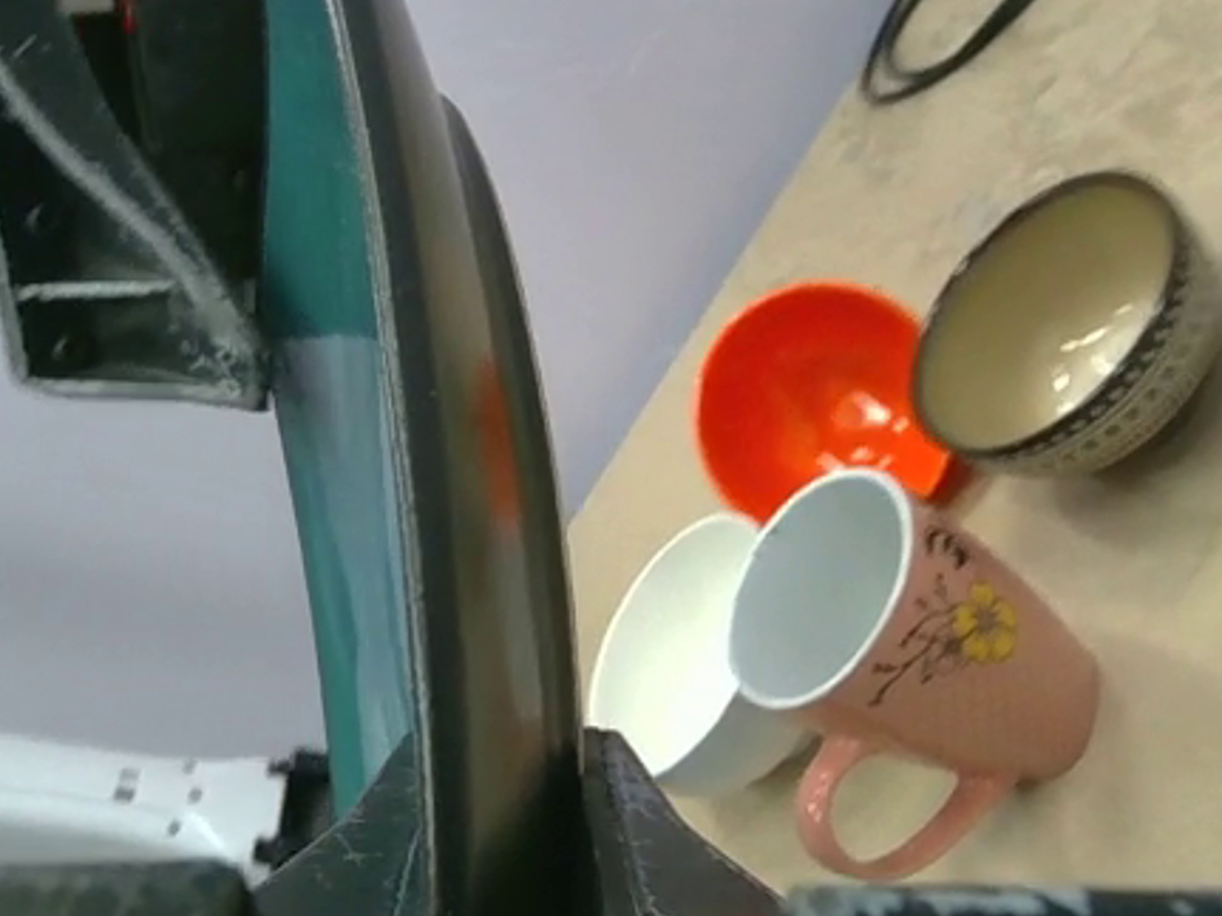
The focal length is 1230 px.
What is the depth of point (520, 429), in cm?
11.7
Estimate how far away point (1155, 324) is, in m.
0.375
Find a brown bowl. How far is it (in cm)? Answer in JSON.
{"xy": [1070, 327], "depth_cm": 46.2}
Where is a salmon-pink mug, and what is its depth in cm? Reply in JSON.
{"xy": [894, 639], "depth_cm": 34.6}
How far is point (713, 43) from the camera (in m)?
0.786
